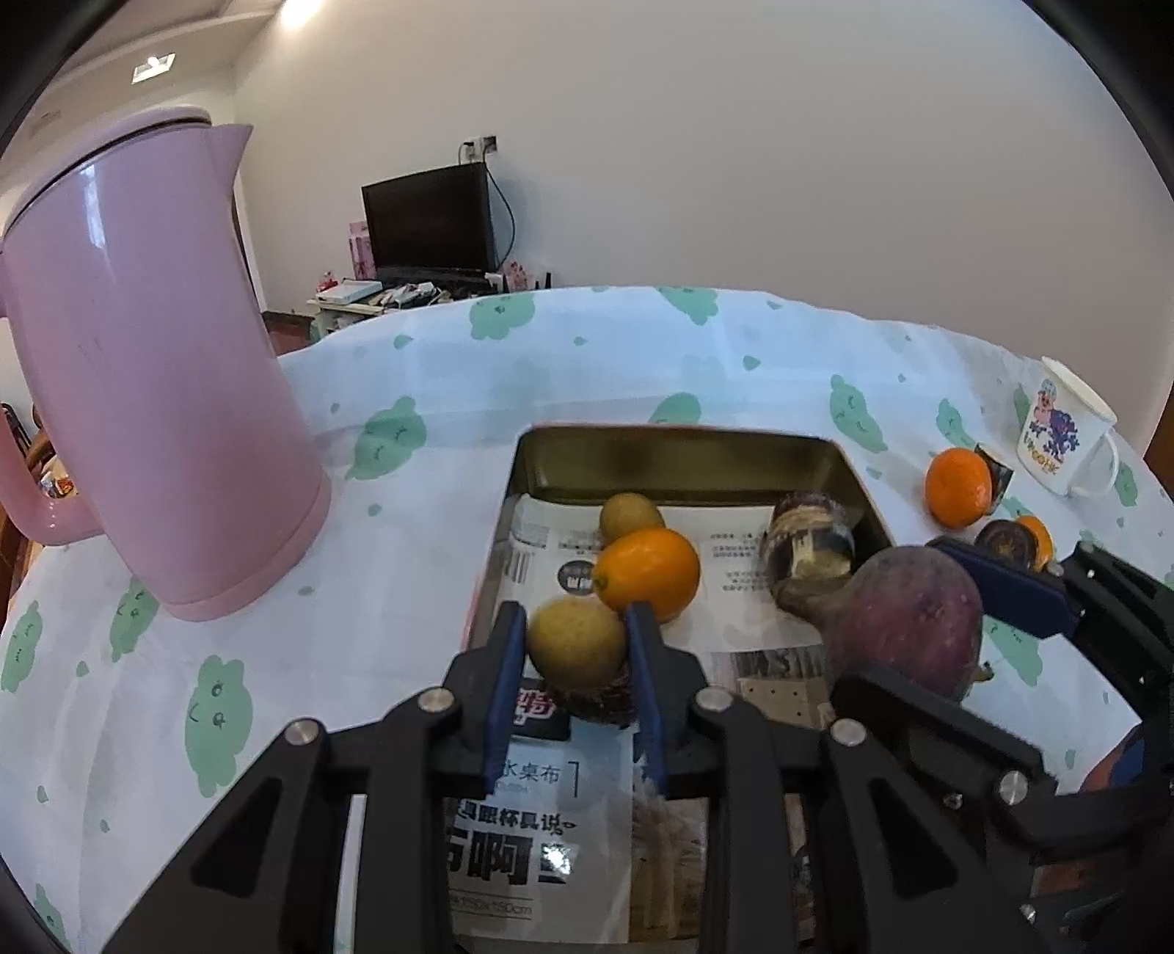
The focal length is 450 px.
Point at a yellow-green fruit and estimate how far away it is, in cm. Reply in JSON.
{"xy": [577, 643], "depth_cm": 10.4}
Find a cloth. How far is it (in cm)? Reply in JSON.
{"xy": [344, 647], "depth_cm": 15.9}
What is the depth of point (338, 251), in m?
2.065
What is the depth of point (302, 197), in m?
1.957
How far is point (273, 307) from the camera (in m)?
2.950
